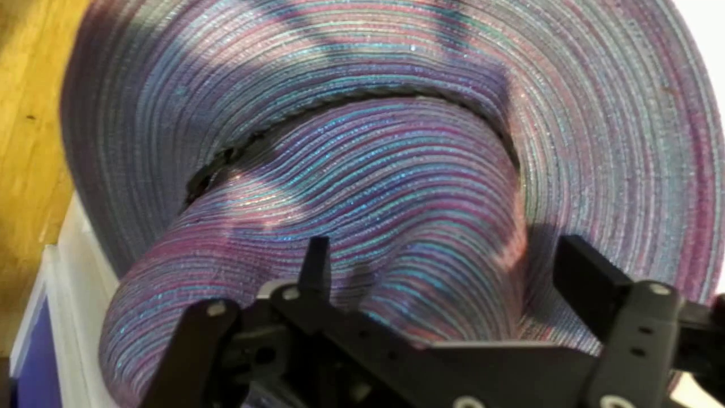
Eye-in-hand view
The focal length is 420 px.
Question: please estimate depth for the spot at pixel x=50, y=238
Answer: 1211 mm.

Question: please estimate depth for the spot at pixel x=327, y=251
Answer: 144 mm.

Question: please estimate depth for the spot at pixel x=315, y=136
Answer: 174 mm.

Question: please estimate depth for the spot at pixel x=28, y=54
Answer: 1051 mm.

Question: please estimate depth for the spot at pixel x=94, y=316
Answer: 804 mm.

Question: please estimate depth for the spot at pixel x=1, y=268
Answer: 1156 mm.

